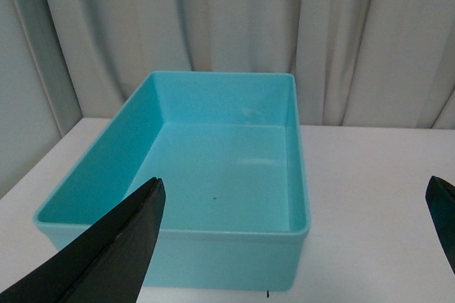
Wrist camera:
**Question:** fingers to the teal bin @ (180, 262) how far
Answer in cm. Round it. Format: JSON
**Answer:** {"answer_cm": 24}

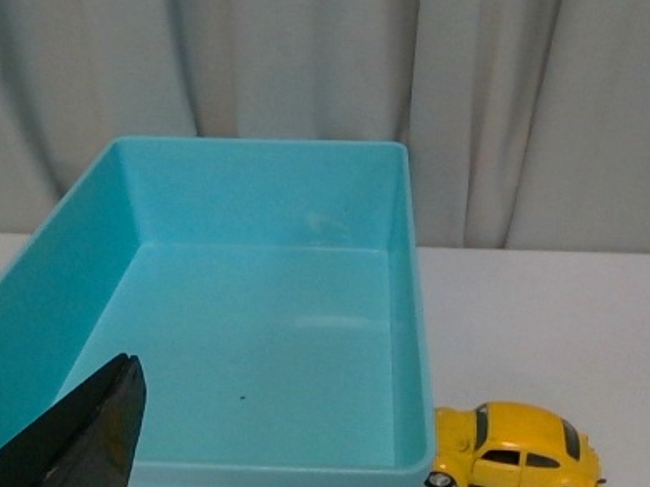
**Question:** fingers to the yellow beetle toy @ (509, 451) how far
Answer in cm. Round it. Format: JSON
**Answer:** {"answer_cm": 29}

